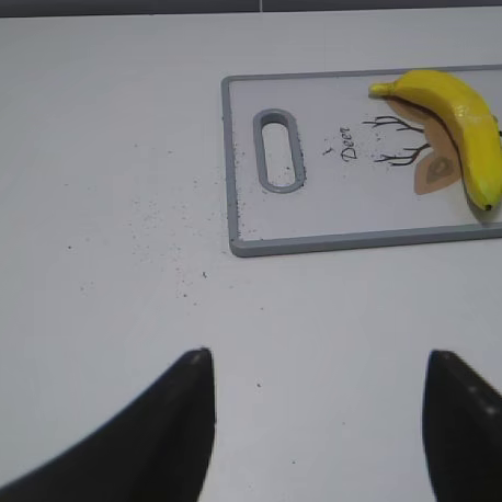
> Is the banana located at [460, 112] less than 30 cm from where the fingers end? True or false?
false
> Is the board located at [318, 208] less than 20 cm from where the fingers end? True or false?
false
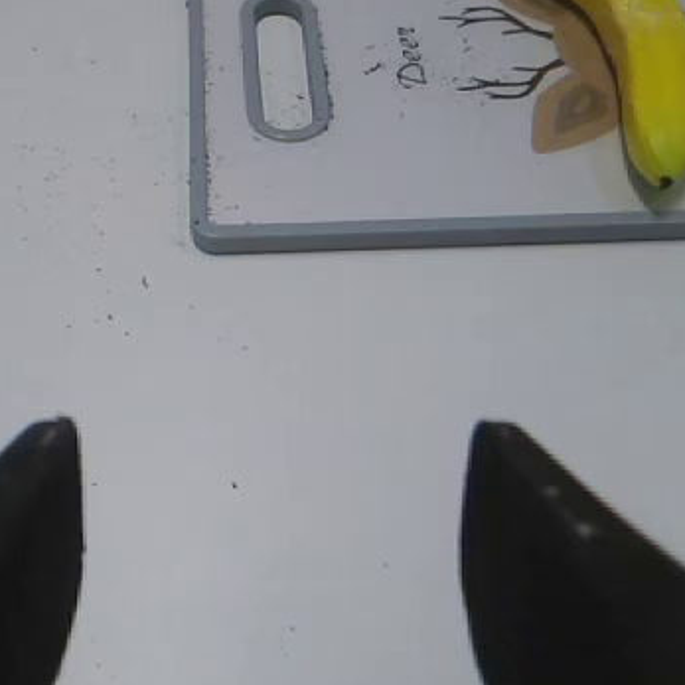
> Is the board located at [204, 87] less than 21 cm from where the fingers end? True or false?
false
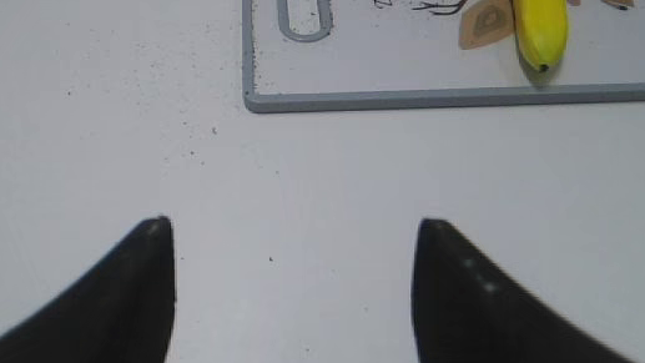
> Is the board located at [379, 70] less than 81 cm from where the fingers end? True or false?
true
